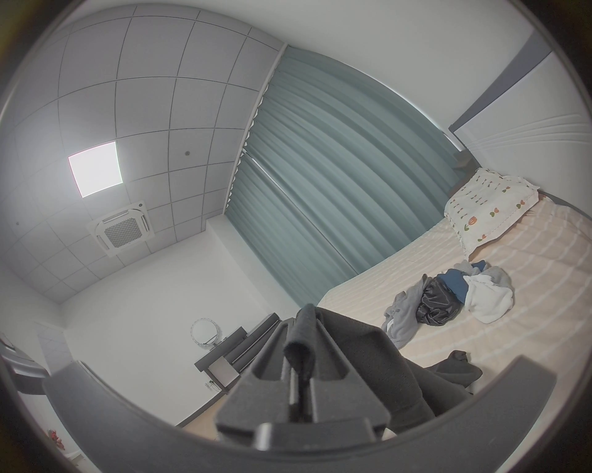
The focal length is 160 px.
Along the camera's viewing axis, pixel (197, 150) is 1810 millimeters out.
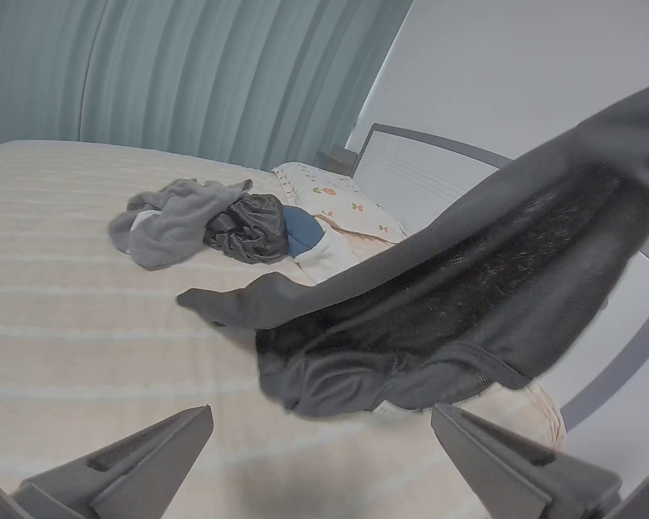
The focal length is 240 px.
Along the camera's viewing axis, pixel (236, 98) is 1255 millimeters out.
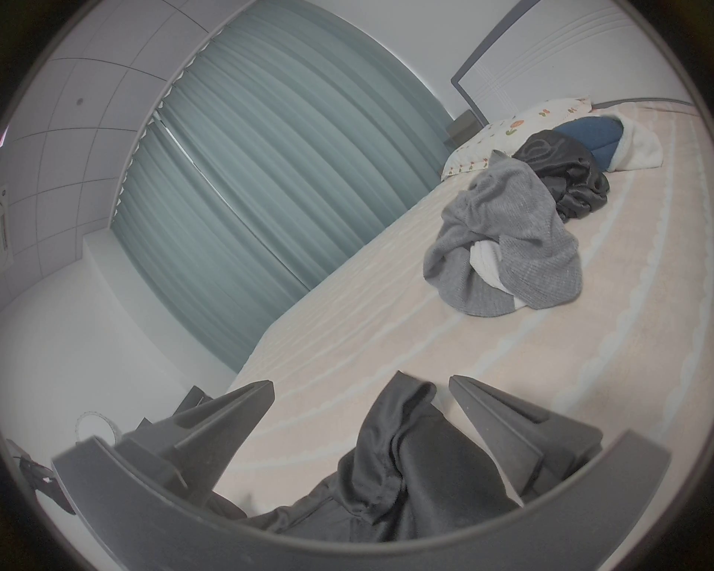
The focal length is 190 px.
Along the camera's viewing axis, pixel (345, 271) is 911 millimeters out.
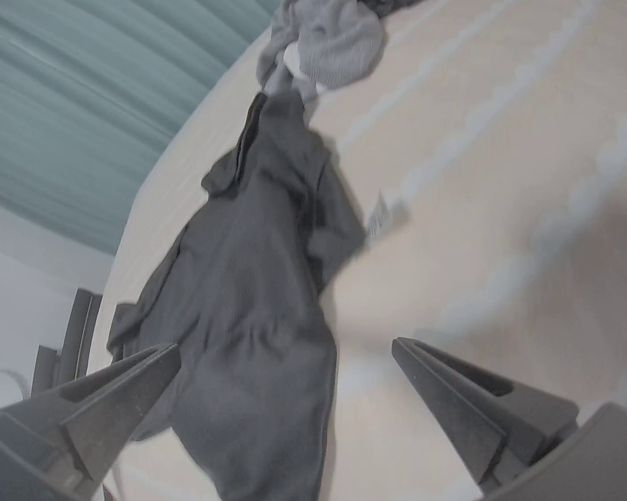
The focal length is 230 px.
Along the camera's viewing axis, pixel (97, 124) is 989 millimeters out.
